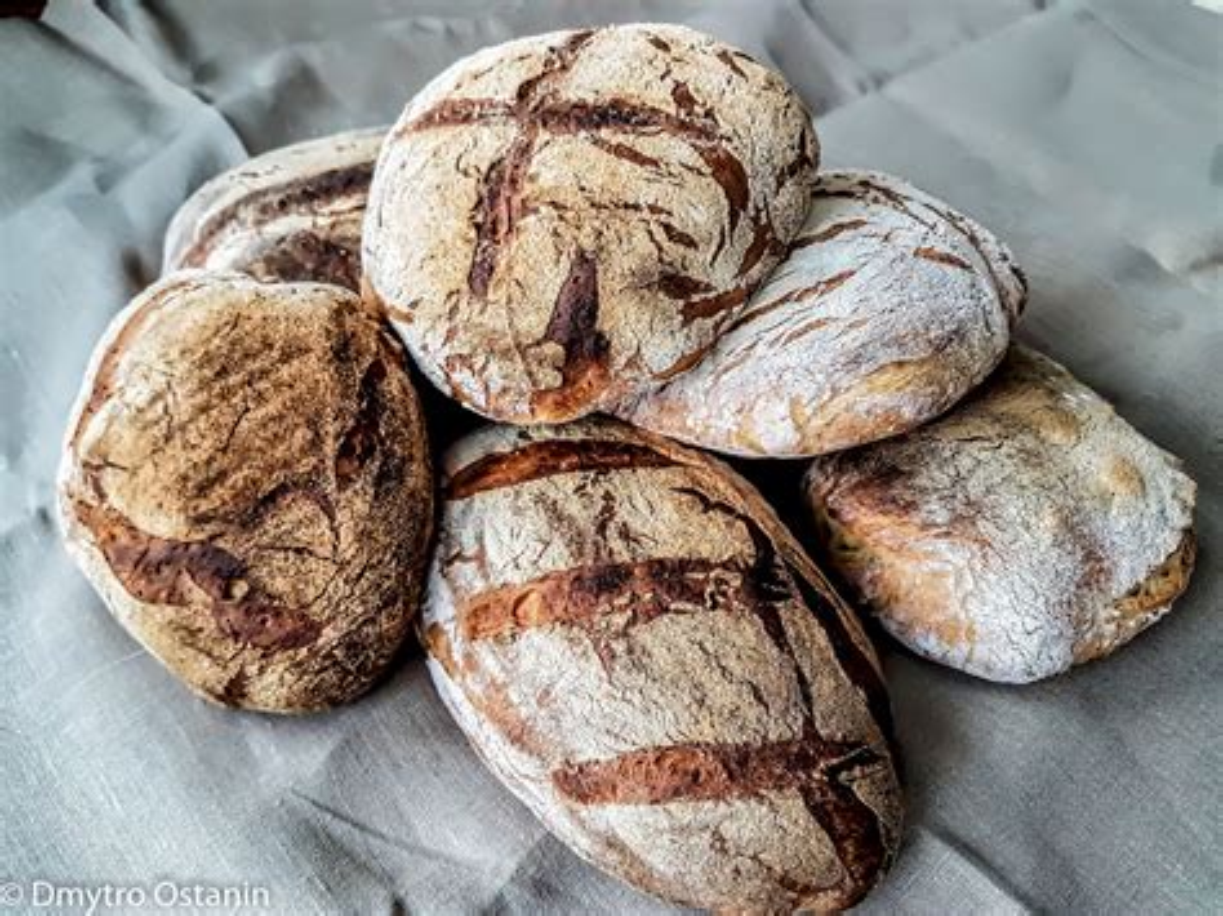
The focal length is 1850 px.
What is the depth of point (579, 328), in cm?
84.8
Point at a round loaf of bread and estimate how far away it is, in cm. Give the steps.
Pixel: (581, 212)
Edges: (390, 316), (798, 99)
Span in the image = √((798 − 390)² + (316 − 99)²) = 462 px
Physical span ≈ 21.5 cm
Depth = focal length × physical span / span in the image = 1850 × 21.5 / 462 = 86.1 cm
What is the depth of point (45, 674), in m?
0.946
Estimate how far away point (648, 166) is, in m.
0.851
